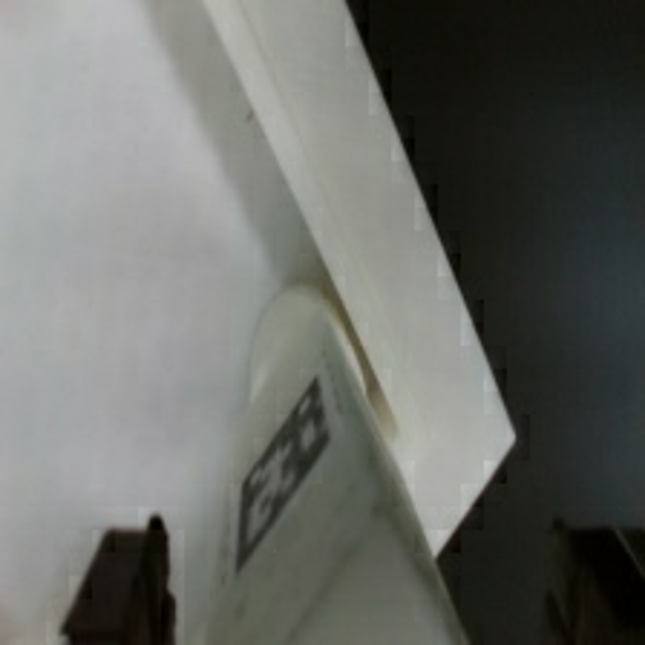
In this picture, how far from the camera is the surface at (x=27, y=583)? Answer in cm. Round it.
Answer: About 15 cm
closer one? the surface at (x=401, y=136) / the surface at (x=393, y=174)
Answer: The surface at (x=393, y=174)
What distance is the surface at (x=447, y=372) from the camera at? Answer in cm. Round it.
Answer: About 13 cm
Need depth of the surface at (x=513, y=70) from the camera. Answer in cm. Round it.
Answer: About 15 cm
